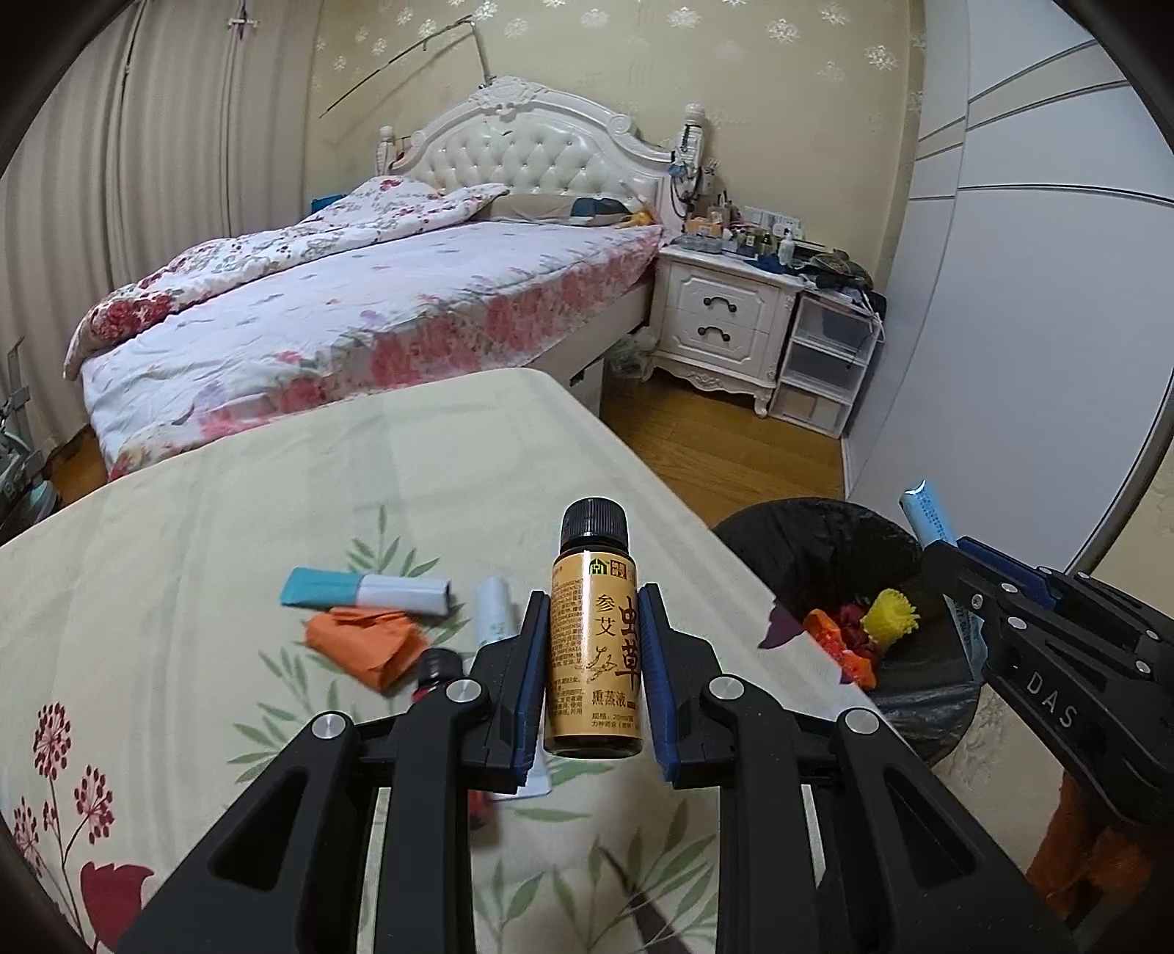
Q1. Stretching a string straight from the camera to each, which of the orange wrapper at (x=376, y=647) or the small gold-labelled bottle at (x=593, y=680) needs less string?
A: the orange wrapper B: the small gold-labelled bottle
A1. B

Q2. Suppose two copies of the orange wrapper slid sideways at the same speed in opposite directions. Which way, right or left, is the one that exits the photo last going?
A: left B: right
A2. B

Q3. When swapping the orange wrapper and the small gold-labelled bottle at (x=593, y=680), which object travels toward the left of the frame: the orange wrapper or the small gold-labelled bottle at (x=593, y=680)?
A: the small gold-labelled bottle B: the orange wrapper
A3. A

